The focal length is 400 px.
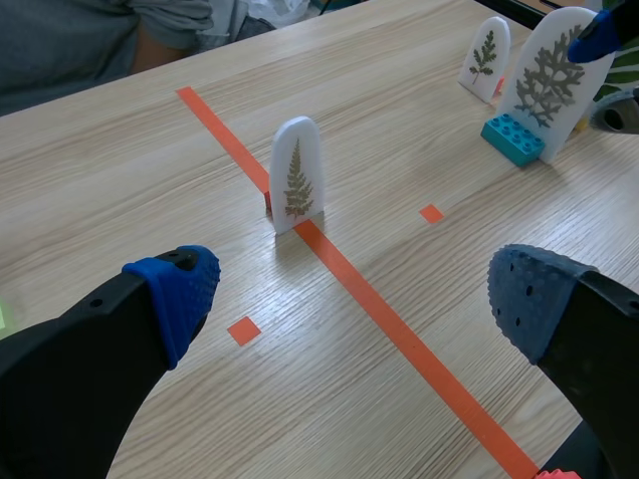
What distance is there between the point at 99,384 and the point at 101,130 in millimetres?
461

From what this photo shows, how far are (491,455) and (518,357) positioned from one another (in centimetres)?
8.2

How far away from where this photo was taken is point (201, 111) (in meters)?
0.48

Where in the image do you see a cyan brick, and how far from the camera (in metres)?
(513, 137), 0.445 metres

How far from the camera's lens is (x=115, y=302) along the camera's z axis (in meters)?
0.08

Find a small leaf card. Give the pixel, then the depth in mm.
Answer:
(487, 57), 488 mm

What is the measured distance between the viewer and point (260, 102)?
0.50 meters

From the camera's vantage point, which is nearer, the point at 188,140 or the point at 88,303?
the point at 88,303

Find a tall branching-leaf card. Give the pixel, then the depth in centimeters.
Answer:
(550, 80), 41.2 centimeters

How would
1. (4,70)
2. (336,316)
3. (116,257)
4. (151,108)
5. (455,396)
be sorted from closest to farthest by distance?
(455,396), (336,316), (116,257), (151,108), (4,70)

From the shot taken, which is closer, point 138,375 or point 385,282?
point 138,375

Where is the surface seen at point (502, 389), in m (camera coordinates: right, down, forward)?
(0.143, 0.117, 0.301)

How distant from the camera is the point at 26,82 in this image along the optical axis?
0.66 metres

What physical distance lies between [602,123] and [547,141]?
0.23 metres

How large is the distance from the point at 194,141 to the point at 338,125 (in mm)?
169

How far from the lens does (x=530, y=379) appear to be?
1.004 feet

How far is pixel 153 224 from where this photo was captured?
0.38 metres

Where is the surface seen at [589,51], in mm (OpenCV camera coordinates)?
(197, -137, 286)

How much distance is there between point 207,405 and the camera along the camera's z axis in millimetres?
285

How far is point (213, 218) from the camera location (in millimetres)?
388
